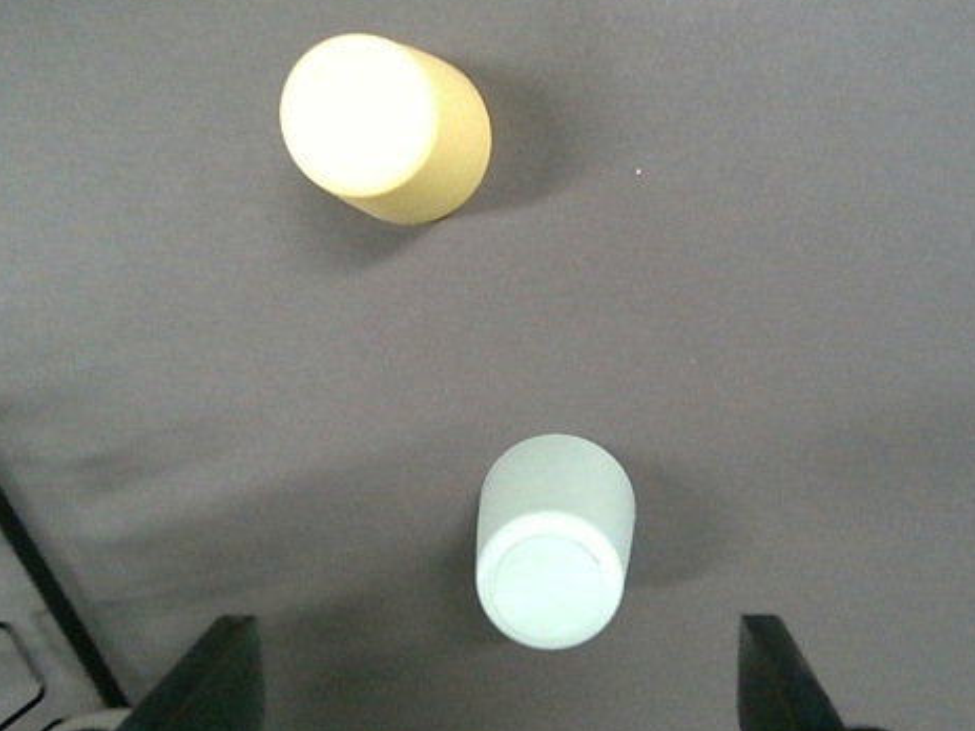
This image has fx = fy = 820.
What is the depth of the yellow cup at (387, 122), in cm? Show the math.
Real span ≈ 6.0 cm
Edge pixels: (347, 202), (422, 54)
Span in pixels = √((422 − 347)² + (202 − 54)²) = 166 px
Depth = focal length × real span / span in pixels = 820 × 6.0 / 166 = 29.6 cm
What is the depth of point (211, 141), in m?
0.371
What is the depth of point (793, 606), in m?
0.397
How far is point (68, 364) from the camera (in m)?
0.390
